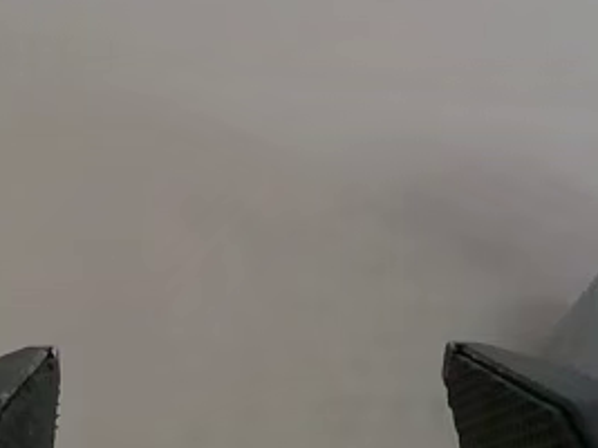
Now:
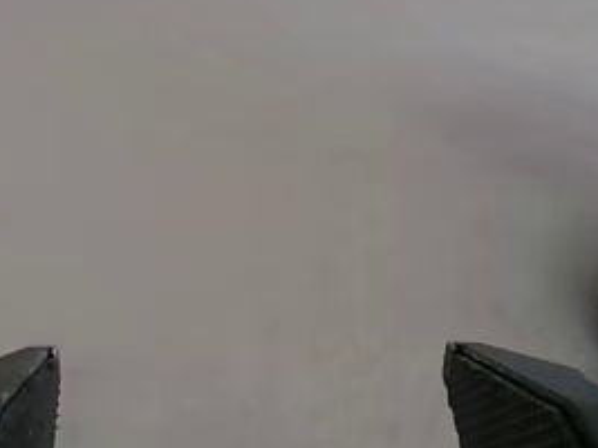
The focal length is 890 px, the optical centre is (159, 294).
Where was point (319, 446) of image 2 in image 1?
out of view
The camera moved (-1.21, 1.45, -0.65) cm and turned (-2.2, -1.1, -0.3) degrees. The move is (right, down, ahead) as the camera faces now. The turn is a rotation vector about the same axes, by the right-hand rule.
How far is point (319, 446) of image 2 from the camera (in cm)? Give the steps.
In image 1: out of view, so can't triangulate
Depth ~ 17.0 cm
